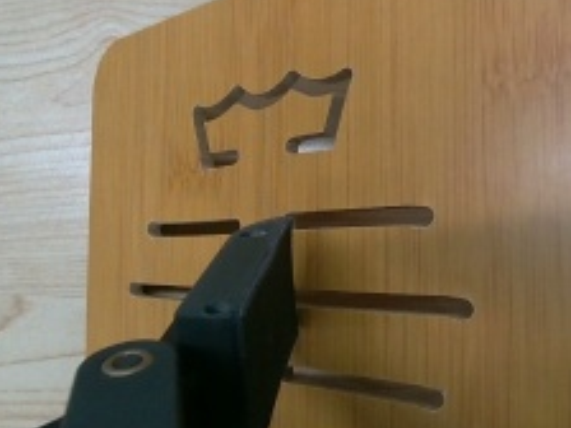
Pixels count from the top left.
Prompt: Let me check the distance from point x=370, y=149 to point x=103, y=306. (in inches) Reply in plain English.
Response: The real-world distance between point x=370, y=149 and point x=103, y=306 is approximately 3.9 inches.

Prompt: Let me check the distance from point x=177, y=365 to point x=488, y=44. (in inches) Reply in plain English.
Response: The real-world distance between point x=177, y=365 and point x=488, y=44 is approximately 2.5 inches.

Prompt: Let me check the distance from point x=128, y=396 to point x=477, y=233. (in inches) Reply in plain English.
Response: The real-world distance between point x=128, y=396 and point x=477, y=233 is approximately 2.0 inches.

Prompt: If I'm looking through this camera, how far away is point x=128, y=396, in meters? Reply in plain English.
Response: In this image, the depth of point x=128, y=396 is roughly 0.064 meters.

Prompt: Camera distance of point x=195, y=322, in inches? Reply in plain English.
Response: Point x=195, y=322 has a depth from the camera of 2.9 inches.

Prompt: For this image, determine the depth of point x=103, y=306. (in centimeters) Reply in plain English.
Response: The camera sees point x=103, y=306 at a depth of 16.0 centimeters.

